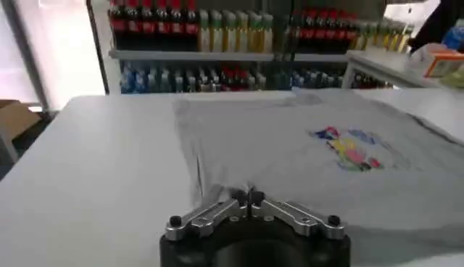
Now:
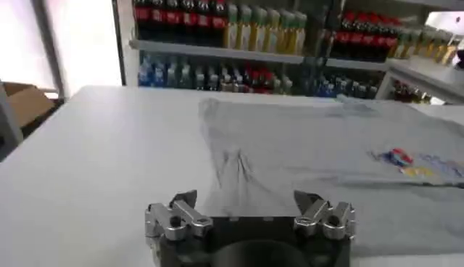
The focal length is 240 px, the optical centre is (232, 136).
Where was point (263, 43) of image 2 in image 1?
[235, 44]
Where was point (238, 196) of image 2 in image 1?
[202, 172]
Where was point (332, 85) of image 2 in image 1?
[302, 79]
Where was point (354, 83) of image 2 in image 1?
[323, 75]
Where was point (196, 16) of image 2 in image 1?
[169, 24]
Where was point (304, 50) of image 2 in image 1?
[273, 48]
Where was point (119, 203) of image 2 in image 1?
[113, 183]
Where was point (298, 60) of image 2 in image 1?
[268, 58]
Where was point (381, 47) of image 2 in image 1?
[343, 40]
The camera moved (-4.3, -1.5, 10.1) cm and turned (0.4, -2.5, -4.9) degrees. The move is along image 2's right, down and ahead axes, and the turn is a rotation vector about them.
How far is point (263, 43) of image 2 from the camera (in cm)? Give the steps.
Match in image 1: (235, 44)
Lens distortion: small
With the camera's turn undone = (235, 44) rotated by (-0.4, 2.5, 4.9) degrees = (253, 47)
Shift in x = 253 - 263 = -10 px
Pixels from centre = 253 - 232 = 21 px
Depth = (focal length * move right - pixels from centre * move ahead) / shift = (240 * (-4.3) - 21 * 10.1) / (-10) = (-1032 - 212.1) / (-10) = -1244.1 / (-10) = 124.4 cm
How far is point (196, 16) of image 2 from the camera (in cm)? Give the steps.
Match in image 1: (169, 24)
Lens distortion: small
With the camera's turn undone = (169, 24) rotated by (-0.4, 2.5, 4.9) degrees = (190, 23)
Shift in y = 23 - 16 = 7 px, too small to triangulate
Depth by eye: about 113.8 cm
